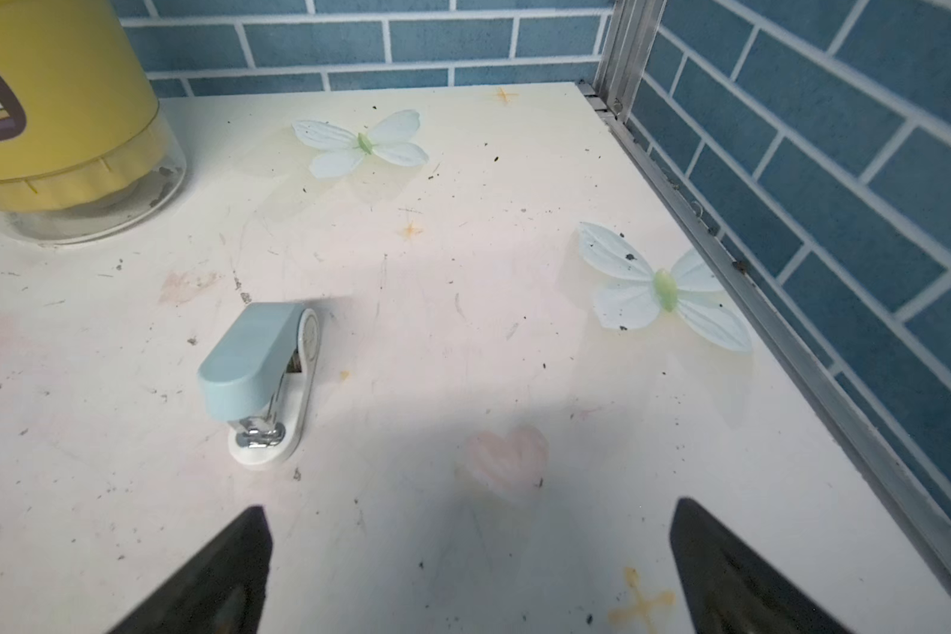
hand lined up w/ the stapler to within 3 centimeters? No.
